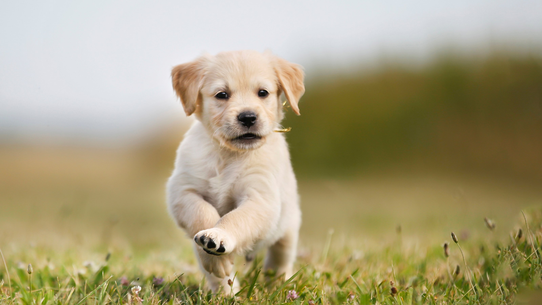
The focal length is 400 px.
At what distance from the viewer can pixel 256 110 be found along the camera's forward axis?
2693 mm

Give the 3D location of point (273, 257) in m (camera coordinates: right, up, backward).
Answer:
(0.02, -0.91, -3.50)

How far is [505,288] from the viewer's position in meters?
2.21

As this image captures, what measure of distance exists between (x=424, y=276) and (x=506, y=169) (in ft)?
29.7

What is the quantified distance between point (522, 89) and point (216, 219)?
32.9ft

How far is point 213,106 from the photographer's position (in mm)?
2863

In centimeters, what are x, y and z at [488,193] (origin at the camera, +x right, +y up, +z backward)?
(553, -105, -1021)

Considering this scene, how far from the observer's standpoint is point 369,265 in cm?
335

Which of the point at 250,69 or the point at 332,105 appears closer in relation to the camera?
the point at 250,69

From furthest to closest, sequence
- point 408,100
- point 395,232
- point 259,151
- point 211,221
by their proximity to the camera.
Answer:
point 408,100 > point 395,232 > point 259,151 > point 211,221

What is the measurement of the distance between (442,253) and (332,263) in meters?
1.08

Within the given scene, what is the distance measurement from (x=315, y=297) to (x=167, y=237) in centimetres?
400

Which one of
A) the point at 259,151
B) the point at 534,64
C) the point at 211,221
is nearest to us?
the point at 211,221

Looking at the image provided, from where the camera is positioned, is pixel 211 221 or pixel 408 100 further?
pixel 408 100

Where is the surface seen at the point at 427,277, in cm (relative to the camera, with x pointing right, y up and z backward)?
(114, -91, -293)

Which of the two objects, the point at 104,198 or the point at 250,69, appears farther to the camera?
the point at 104,198

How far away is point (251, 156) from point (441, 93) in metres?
10.1

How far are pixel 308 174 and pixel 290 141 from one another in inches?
55.8

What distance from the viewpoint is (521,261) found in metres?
2.32

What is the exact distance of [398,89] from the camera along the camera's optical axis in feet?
41.1

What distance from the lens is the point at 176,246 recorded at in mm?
5160

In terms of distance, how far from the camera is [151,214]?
301 inches

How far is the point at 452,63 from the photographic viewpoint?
37.5 ft
